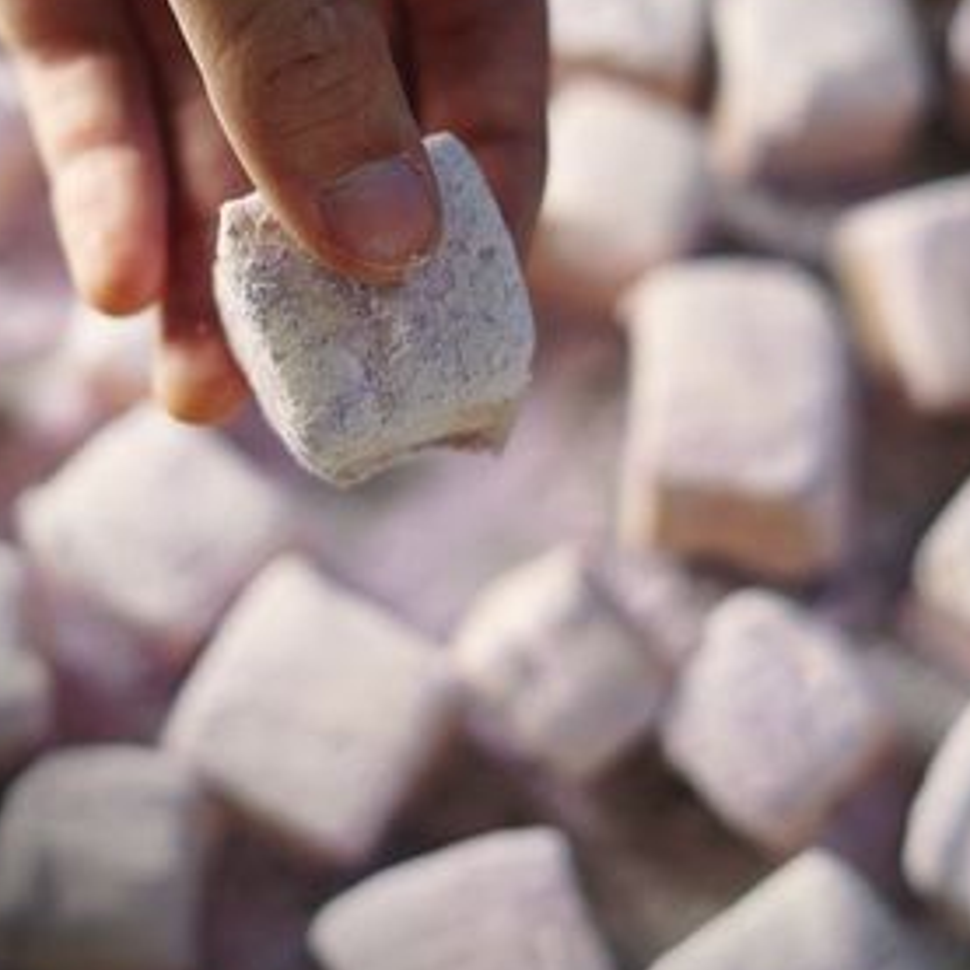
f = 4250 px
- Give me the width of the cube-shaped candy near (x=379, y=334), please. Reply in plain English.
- The cube-shaped candy near (x=379, y=334) measures 3.4 centimeters across.
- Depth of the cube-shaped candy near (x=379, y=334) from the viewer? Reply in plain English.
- In this image, the depth of the cube-shaped candy near (x=379, y=334) is roughly 47.8 centimeters.
